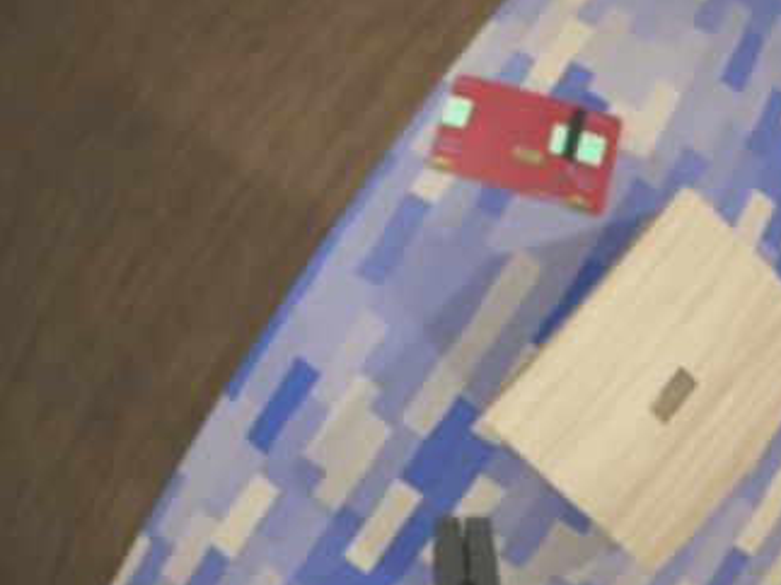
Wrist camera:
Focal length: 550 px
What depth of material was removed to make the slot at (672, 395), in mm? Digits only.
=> 6
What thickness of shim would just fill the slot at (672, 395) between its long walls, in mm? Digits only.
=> 11
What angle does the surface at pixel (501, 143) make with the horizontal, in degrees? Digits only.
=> 0
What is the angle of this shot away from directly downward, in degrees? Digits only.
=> 12
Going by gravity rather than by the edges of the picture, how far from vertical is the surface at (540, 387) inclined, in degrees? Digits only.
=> 90
